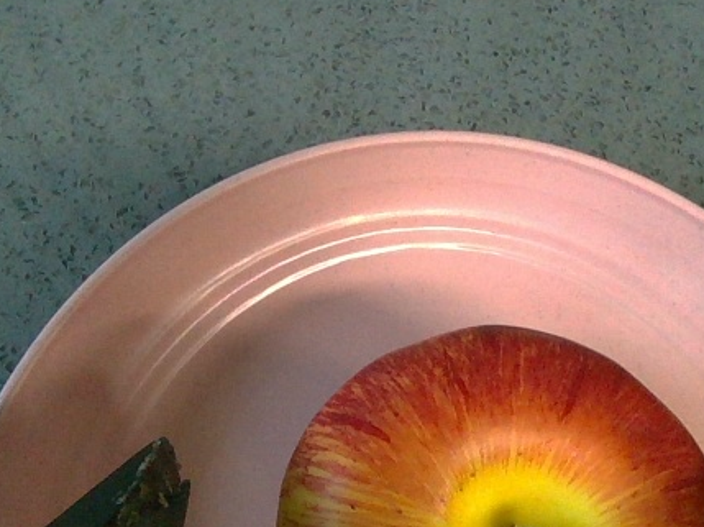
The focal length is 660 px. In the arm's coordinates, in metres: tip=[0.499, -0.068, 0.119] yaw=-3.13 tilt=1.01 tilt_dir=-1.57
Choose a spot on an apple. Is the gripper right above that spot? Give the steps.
Apple: pixel (502, 521)
Where the gripper would land: (440, 447)
Offset right in the image ≈ 0.008 m
Offset up in the image ≈ -0.013 m
Image right, in the arm's axes = (cos(yaw), sin(yaw)) = (cos(-3.13), sin(-3.13)) = (-1.000, -0.012)
Image up, in the arm's axes = (-sin(yaw), cos(yaw)) = (0.012, -1.000)
Move = offset right * image right + offset up * image up = 0.008 * (-1.000, -0.012) + (-0.013) * (0.012, -1.000) = (-0.008, 0.013) m
Target = tip + move = (0.499, -0.068) + (-0.008, 0.013) = (0.491, -0.055) m
Distance to move = sqrt((-0.008)^2 + 0.013^2) = 0.015 m
Lined up (within 0.02 m)? 0.015 < 0.02, so yes
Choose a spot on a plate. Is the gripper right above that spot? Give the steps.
Plate: pixel (342, 252)
Where the gripper would land: (440, 447)
Offset right in the image ≈ -0.019 m
Offset up in the image ≈ 0.063 m
Image right, in the arm's axes = (cos(yaw), sin(yaw)) = (cos(-3.13), sin(-3.13)) = (-1.000, -0.012)
Image up, in the arm's axes = (-sin(yaw), cos(yaw)) = (0.012, -1.000)
Move = offset right * image right + offset up * image up = -0.019 * (-1.000, -0.012) + 0.063 * (0.012, -1.000) = (0.020, -0.063) m
Target = tip + move = (0.499, -0.068) + (0.020, -0.063) = (0.519, -0.131) m
Distance to move = sqrt(0.020^2 + (-0.063)^2) = 0.066 m
Lined up (within 0.02 m)? 0.066 >= 0.02, so no
